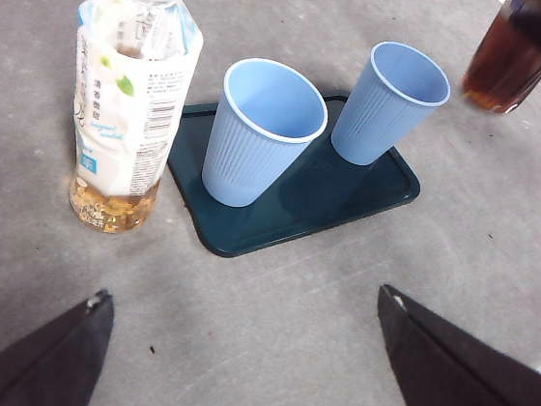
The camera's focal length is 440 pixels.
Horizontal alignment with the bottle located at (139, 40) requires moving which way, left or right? left
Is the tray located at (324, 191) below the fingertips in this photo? no
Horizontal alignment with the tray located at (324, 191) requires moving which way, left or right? right
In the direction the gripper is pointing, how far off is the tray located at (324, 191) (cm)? 31
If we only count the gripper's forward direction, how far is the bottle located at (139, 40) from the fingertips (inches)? 5
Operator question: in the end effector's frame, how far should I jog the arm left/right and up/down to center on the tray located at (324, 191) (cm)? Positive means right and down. (8, 8)
